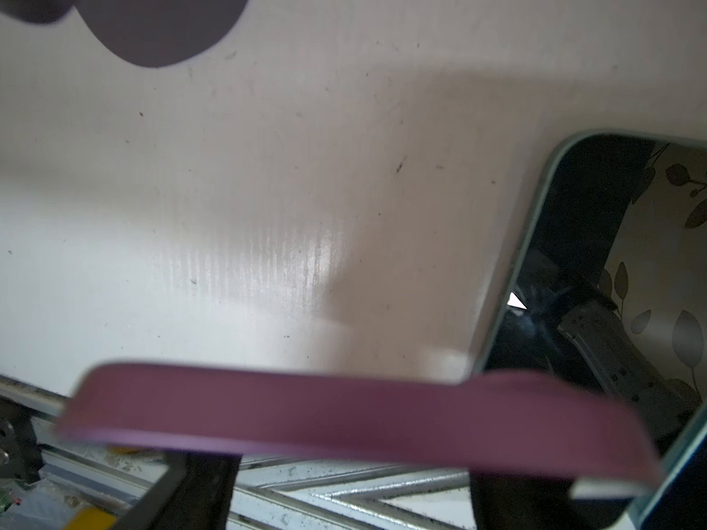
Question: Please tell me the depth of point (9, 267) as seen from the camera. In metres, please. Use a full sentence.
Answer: From the viewpoint of this photo, point (9, 267) is 0.166m away.

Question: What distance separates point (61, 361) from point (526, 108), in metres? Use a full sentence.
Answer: The segment joining point (61, 361) and point (526, 108) has a length of 0.270m.

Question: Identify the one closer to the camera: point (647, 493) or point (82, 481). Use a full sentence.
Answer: In the depth comparison of point (647, 493) and point (82, 481), the closer one is point (647, 493).

